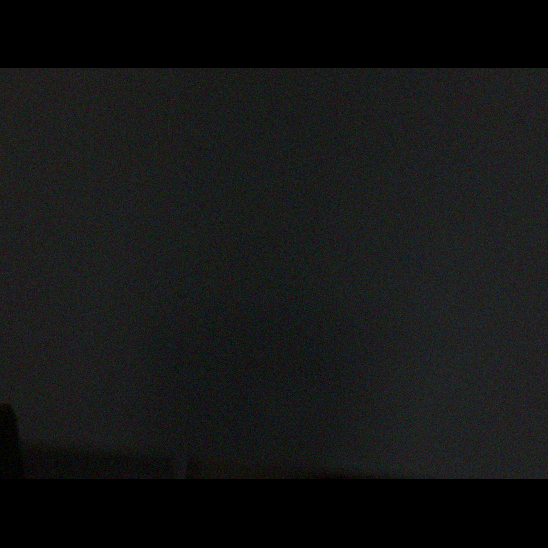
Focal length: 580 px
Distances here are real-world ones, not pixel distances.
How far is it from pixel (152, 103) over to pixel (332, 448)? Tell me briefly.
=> As the crow flies, pixel (152, 103) to pixel (332, 448) is 20.2 centimeters.
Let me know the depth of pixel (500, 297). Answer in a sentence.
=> In this image, the depth of pixel (500, 297) is roughly 29.8 centimeters.
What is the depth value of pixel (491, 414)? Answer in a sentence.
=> Seen from the camera, pixel (491, 414) lies at a depth of 31.4 centimeters.
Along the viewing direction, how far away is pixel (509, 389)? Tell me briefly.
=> Pixel (509, 389) lies at roughly 31.0 centimeters from the camera.
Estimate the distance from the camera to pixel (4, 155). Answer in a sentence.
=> Relative to the camera, pixel (4, 155) sits at a depth of 27.8 centimeters.
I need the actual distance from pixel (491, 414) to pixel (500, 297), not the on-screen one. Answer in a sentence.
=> The vector from pixel (491, 414) to pixel (500, 297) has a length of 6.4 centimeters.
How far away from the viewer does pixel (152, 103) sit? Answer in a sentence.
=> From where the picture was taken, pixel (152, 103) is about 27.3 centimeters away.
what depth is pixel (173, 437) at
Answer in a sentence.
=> From the look of it, pixel (173, 437) is 31.8 centimeters from the camera.
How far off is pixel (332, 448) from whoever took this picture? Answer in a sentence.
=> From the viewpoint of this photo, pixel (332, 448) is 32.1 centimeters away.
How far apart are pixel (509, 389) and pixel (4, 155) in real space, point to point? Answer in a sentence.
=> A straight line from pixel (509, 389) to pixel (4, 155) would be 27.9 centimeters long.
